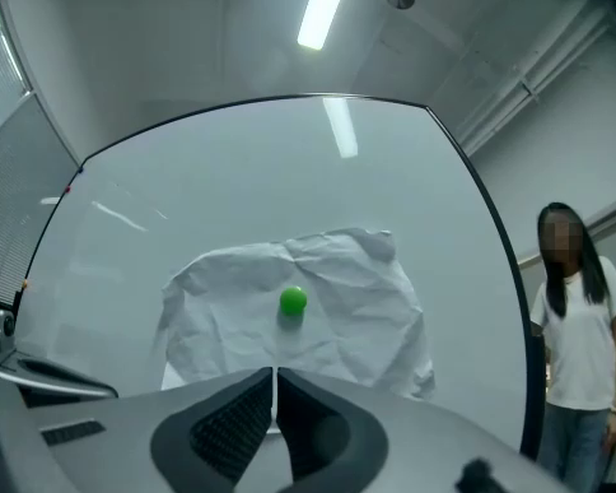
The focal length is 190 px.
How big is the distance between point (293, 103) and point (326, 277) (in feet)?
1.477

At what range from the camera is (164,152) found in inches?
14.34

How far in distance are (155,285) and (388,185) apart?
0.373 m

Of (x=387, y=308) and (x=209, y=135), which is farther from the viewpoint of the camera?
(x=209, y=135)

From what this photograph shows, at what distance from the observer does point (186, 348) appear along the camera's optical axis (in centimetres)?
16.9

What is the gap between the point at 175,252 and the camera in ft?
0.766

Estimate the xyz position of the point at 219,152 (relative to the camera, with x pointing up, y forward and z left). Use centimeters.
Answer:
(19.2, 34.2, 16.7)

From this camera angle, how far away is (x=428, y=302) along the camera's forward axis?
207 mm

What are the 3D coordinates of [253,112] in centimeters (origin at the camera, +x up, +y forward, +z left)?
(33.1, 41.9, 11.9)

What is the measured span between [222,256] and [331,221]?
0.484 ft

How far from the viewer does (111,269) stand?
220mm

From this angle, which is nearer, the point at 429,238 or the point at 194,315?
the point at 194,315

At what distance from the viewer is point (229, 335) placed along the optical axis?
0.181m

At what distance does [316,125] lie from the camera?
37.8 centimetres

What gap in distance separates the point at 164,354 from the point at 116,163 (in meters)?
0.572

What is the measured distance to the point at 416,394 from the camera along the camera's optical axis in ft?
0.514

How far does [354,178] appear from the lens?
11.71 inches

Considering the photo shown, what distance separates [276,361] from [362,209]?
0.219m

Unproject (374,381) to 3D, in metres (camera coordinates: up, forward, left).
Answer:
(-0.131, 0.163, -0.072)

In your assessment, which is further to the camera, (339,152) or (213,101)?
(213,101)

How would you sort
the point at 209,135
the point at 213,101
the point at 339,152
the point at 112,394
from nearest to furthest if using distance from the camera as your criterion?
the point at 112,394 < the point at 339,152 < the point at 209,135 < the point at 213,101

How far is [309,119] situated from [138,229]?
16.00 inches

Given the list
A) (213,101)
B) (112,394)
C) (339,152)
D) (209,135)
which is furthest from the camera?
(213,101)
